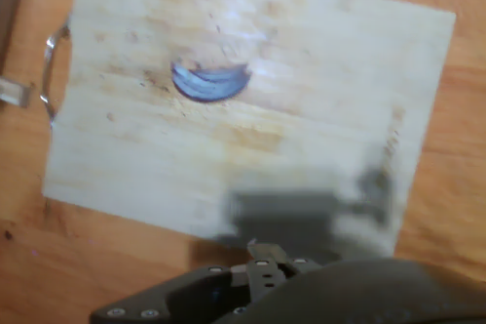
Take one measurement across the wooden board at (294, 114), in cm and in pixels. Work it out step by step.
True size ~ 32.4 cm
Opposite edges: (69, 78), (423, 135)
Size in the image = sqrt((423 - 69)**2 + (135 - 78)**2) = 359 px
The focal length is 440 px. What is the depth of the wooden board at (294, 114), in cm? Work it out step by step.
Distance from the camera = focal length * true size / size in the image = 440 * 32.4 / 359 = 39.7 cm
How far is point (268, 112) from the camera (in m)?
0.397
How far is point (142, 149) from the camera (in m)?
0.417
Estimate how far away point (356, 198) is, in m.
0.396
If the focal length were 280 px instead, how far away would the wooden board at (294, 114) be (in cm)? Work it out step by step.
Distance from the camera = focal length * true size / size in the image = 280 * 32.4 / 359 = 25.3 cm
